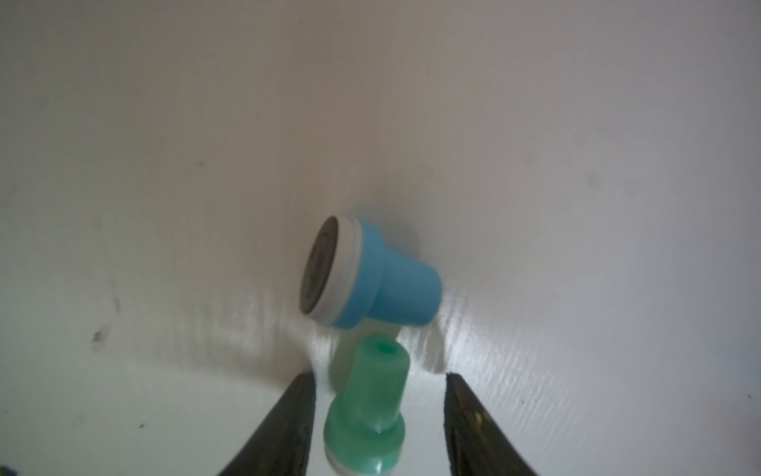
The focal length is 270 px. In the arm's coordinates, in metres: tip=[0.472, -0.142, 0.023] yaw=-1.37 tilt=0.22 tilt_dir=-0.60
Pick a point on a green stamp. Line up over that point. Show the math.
Green stamp: at (373, 394)
Going straight down, the gripper lands at: (378, 387)
Gap right in the picture ~ -0.004 m
Gap up in the picture ~ 0.012 m, ignoring height (the point only appears below the landing spot because of the viewpoint)
Picture right, in the arm's axes = (cos(yaw), sin(yaw)) = (cos(-1.37), sin(-1.37)) = (0.199, -0.980)
Picture up, in the arm's axes = (-sin(yaw), cos(yaw)) = (0.980, 0.199)
Move = gap right * picture right + gap up * picture up = -0.004 * (0.199, -0.980) + 0.012 * (0.980, 0.199) = (0.011, 0.006) m
Goal = tip + move = (0.472, -0.142) + (0.011, 0.006) = (0.483, -0.136) m
Distance to move = sqrt(0.011**2 + 0.006**2) = 0.013 m
Lined up already (within 0.02 m)? 0.013 < 0.02, so yes
